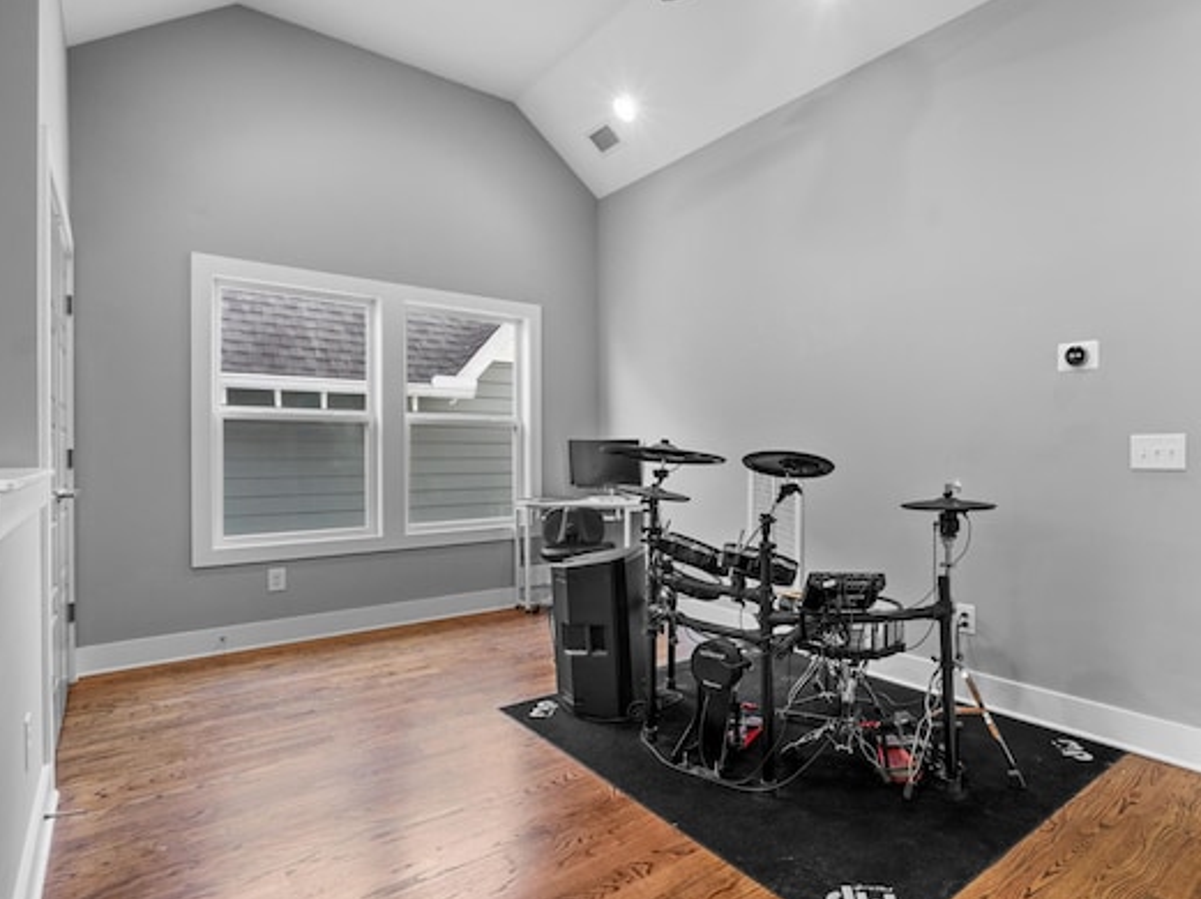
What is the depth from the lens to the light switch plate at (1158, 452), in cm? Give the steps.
Opposite edges: (1129, 452), (1186, 452)
Real span parallel to the image plane ≈ 21.4 cm
Apparent span = 1186 − 1129 = 57 px
Focal length ≈ 710 px
Depth = focal length × real span / apparent span = 710 × 21.4 / 57 = 266.6 cm
